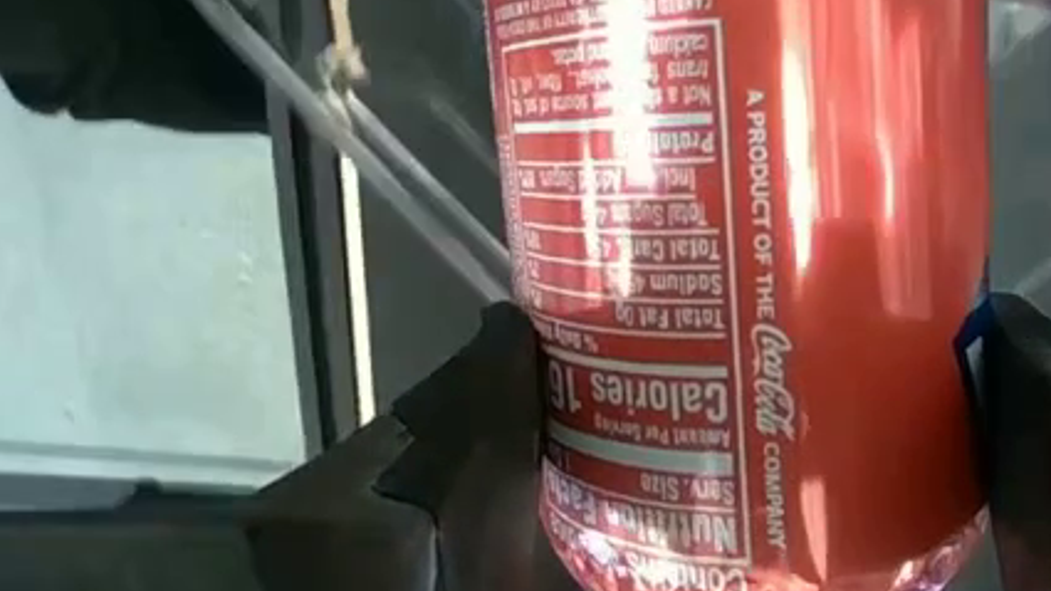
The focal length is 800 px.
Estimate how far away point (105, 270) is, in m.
1.083
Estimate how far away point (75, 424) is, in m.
1.160
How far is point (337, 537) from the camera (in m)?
0.050
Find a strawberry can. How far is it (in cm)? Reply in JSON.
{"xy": [740, 134], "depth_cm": 7.4}
